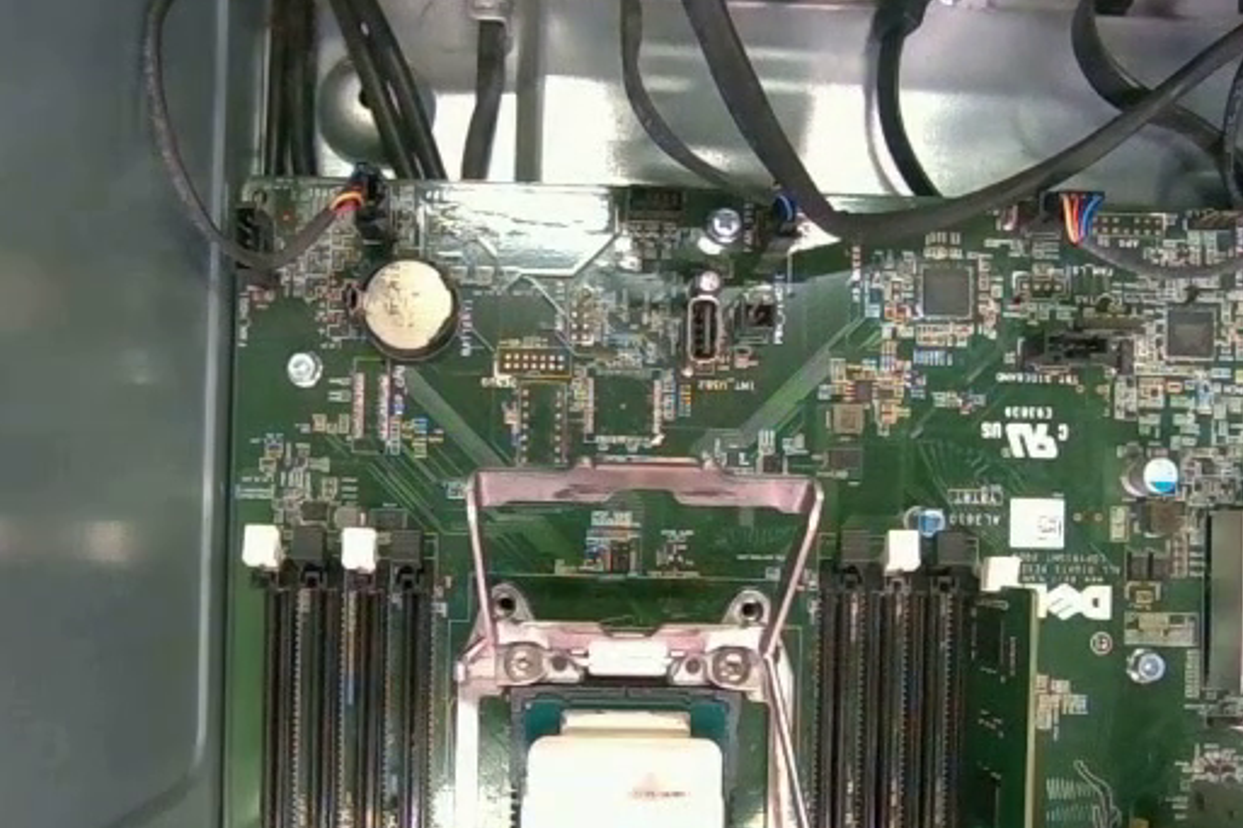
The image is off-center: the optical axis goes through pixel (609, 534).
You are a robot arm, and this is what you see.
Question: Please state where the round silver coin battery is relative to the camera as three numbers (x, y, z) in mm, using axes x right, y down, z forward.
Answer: (-45, -50, 213)

